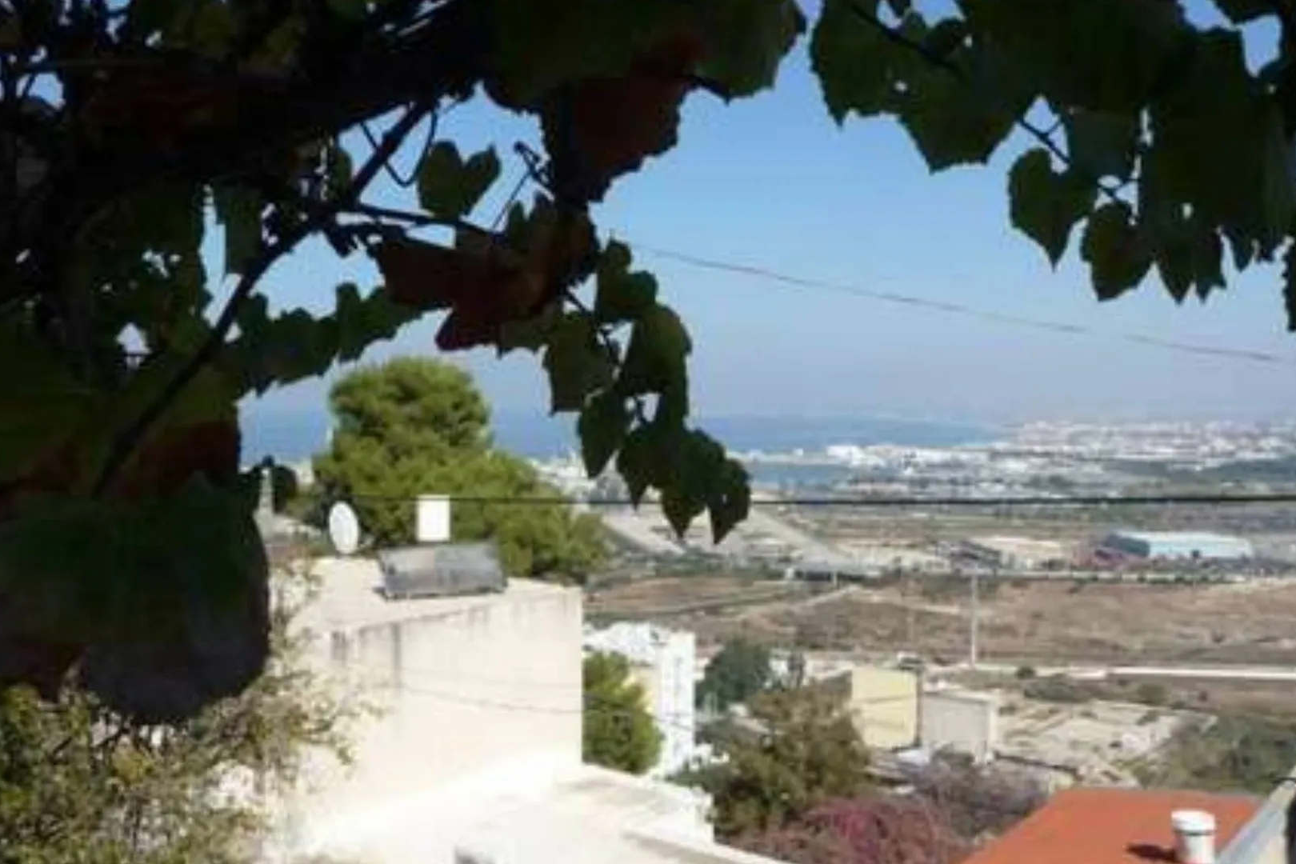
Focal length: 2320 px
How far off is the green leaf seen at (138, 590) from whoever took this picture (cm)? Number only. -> 94
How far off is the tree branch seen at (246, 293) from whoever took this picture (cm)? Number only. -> 99
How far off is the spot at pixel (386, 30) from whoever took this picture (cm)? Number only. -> 98
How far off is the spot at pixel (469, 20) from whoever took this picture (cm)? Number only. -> 98
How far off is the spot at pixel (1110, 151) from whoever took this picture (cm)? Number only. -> 97
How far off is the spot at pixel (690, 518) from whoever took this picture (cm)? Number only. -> 105
